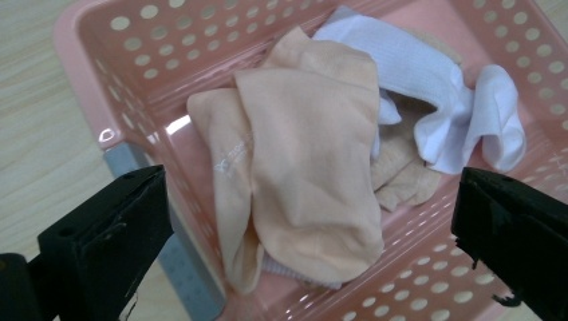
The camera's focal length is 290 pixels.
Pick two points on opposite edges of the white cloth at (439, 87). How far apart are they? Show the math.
Physical span ~ 14.9 cm
Endpoints: (378, 20), (511, 167)
Apparent span = sqrt((511 - 378)**2 + (167 - 20)**2) = 198 px
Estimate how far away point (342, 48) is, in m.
0.18
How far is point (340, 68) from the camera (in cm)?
17.3
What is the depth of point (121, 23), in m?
0.14
